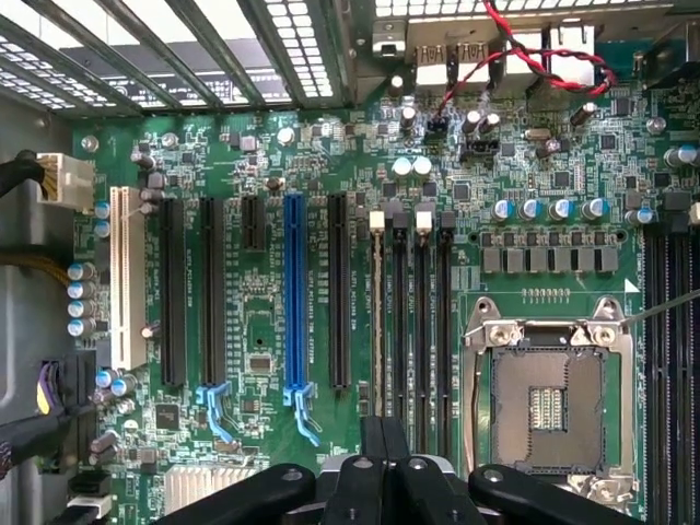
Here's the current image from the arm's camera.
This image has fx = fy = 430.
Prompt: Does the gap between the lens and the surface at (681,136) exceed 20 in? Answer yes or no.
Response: No.

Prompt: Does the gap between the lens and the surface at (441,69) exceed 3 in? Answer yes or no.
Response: Yes.

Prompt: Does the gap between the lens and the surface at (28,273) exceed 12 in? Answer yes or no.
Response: No.

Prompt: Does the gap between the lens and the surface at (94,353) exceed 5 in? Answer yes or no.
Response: Yes.

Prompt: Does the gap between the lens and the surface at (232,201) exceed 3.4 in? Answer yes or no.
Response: Yes.

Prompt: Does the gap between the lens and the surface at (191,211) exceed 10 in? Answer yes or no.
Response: No.

